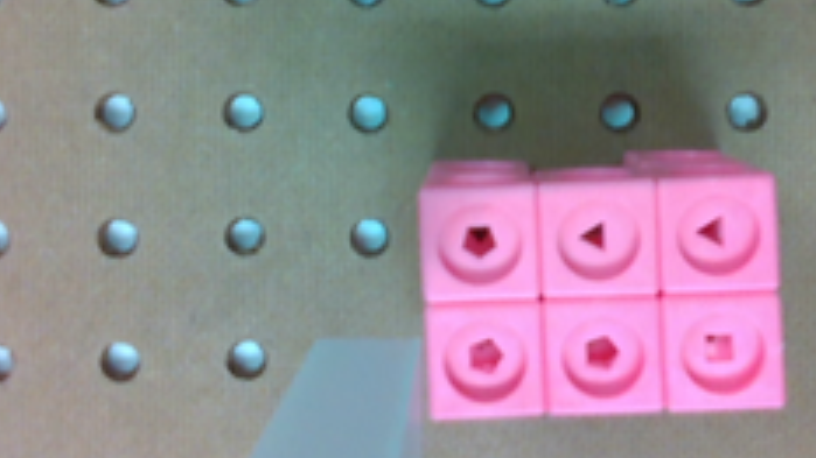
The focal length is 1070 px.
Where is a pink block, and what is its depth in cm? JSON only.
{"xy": [600, 284], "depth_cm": 17.8}
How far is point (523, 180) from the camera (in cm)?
18.6
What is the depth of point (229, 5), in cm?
21.5
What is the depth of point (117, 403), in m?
0.219
